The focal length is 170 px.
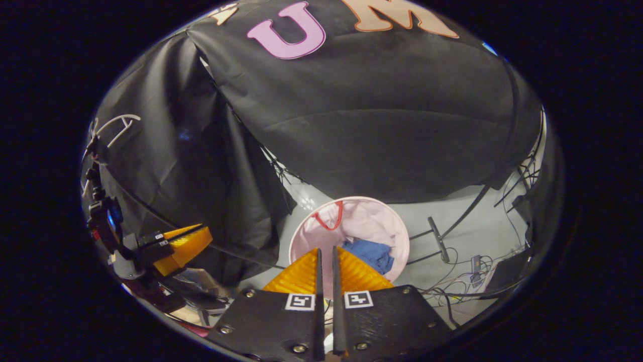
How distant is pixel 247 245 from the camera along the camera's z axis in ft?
2.323

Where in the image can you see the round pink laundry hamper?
(374, 217)

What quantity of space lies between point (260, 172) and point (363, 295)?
74.7 centimetres

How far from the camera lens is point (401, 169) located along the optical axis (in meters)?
0.661

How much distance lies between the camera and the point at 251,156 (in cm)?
68.1

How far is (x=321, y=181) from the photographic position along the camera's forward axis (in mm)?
859

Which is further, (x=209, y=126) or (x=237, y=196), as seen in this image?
(x=237, y=196)

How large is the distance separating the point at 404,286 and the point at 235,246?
32.33 inches

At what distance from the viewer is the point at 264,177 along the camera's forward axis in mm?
746

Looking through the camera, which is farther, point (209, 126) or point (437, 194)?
point (437, 194)

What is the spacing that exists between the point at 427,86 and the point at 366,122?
270mm

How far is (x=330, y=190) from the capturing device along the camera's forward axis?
0.916 meters

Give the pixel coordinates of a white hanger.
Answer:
(114, 123)

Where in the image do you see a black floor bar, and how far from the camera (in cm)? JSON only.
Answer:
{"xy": [438, 238], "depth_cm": 77.6}

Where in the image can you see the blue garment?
(370, 254)

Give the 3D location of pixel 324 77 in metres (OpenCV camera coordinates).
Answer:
(0.006, -0.392, 0.412)

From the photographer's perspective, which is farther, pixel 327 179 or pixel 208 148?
pixel 327 179

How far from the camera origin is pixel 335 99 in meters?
0.472

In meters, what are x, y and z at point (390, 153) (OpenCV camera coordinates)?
(0.272, -0.144, 0.596)

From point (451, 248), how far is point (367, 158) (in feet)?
2.925

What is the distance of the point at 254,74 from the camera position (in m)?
0.440
